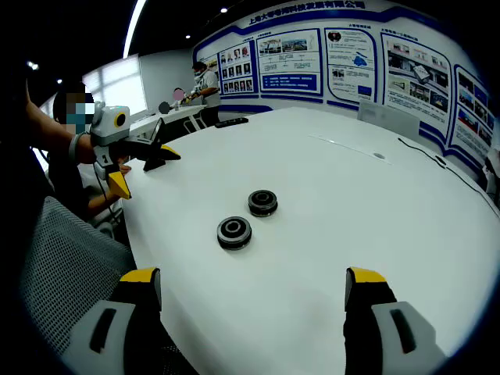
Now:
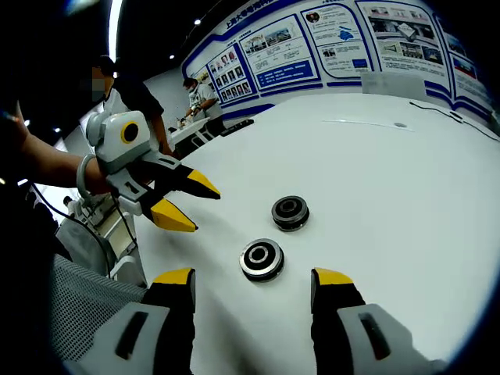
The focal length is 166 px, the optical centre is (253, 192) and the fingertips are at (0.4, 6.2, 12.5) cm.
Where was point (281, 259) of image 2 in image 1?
[249, 234]
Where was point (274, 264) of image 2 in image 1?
[243, 236]
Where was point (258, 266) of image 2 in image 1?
[230, 235]
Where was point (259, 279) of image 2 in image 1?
[229, 246]
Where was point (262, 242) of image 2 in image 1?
[238, 219]
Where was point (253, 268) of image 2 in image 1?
[226, 236]
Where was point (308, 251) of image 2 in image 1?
[274, 234]
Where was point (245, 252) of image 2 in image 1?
[223, 223]
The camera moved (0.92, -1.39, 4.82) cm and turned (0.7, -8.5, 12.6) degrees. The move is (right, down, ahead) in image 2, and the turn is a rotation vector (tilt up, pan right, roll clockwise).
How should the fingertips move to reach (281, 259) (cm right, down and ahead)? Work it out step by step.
In image 1: (249, 234)
Lens distortion: too large to triangulate
Estimated depth ≈ 14.3 cm
Right of the camera ≈ 2.6 cm
Down from the camera ≈ 6.2 cm
Offset = (right, down, depth) - fingertips = (2.6, 6.2, 14.3) - (0.4, 6.2, 12.5) = (2.2, 0.0, 1.8) cm
Between the fingers? no
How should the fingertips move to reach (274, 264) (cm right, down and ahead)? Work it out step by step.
In image 1: (243, 236)
Lens distortion: too large to triangulate
Estimated depth ≈ 13.6 cm
Right of the camera ≈ 1.8 cm
Down from the camera ≈ 6.4 cm
Offset = (right, down, depth) - fingertips = (1.8, 6.4, 13.6) - (0.4, 6.2, 12.5) = (1.4, 0.2, 1.1) cm
Between the fingers? maybe
